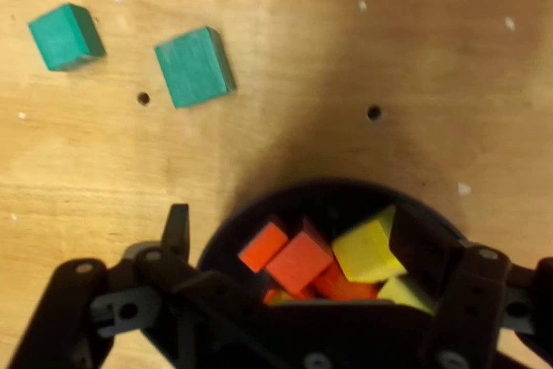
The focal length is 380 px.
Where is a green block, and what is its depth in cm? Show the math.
Position in the image: (192, 59)
Endpoints: (184, 34), (207, 100)
Size in pixels = √((207 − 184)² + (100 − 34)²) = 70 px
Real size ≈ 4.1 cm
Distance = focal length × real size ÷ size in pixels = 380 × 4.1 ÷ 70 = 22.3 cm
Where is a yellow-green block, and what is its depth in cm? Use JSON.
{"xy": [401, 291], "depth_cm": 23.9}
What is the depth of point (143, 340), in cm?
33.0
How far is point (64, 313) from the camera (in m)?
0.09
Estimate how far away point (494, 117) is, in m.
0.23
